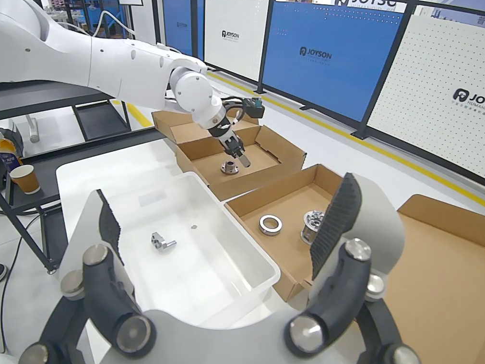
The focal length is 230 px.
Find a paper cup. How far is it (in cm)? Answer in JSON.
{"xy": [24, 179], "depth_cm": 76.9}
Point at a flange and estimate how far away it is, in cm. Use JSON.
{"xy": [229, 167], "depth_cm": 65.1}
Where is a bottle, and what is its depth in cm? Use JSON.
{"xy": [5, 152], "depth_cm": 78.2}
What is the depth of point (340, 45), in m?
1.840
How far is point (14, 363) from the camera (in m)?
0.492
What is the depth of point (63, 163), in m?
0.933
